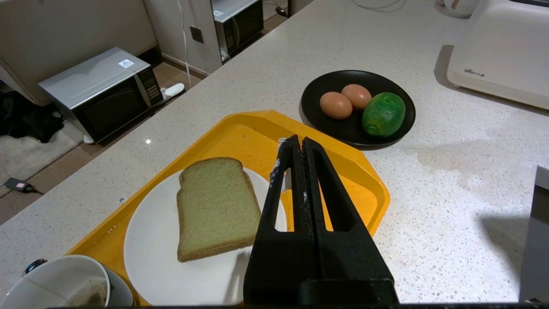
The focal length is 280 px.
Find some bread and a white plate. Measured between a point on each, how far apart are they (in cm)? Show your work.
Bread: pixel (218, 207), depth ≈ 35.6 cm
White plate: pixel (203, 281), depth ≈ 31.4 cm
Gap in the image plane ≈ 7.8 cm
Depth gap = 35.6 − 31.4 = 4.2 cm
Distance = √(gap in the image plane² + depth gap²) = √(7.8² + 4.2²) = 8.9 cm
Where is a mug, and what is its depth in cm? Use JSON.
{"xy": [71, 282], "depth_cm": 26.3}
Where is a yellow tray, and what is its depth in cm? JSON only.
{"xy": [242, 137], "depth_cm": 46.5}
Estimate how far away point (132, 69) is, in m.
1.52
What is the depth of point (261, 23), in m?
2.24
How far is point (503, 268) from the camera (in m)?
0.34
